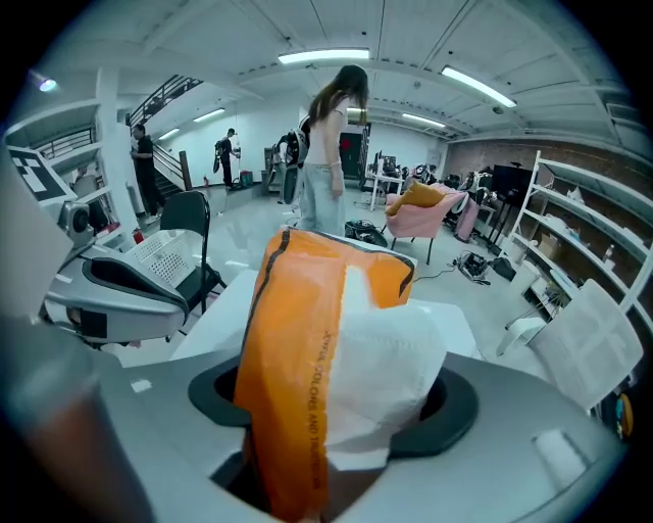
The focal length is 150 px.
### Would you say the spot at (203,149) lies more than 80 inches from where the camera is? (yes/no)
Yes

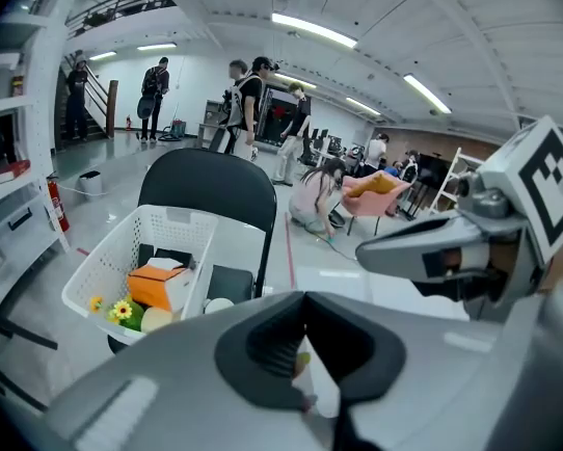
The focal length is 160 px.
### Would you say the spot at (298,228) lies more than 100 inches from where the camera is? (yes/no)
No

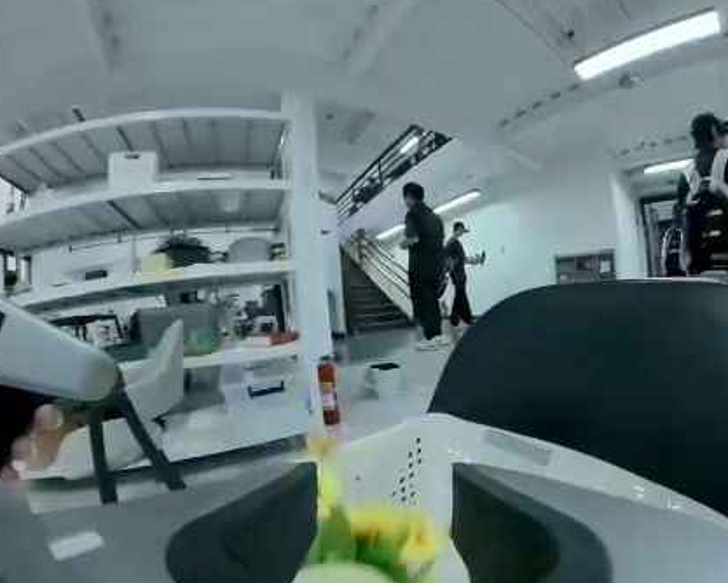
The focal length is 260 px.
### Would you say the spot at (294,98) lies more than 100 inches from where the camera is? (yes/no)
No

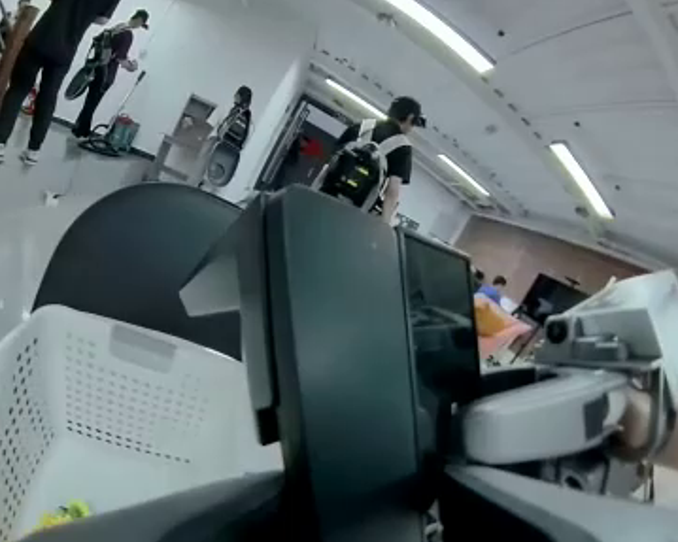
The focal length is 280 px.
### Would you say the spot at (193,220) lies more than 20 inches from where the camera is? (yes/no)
No

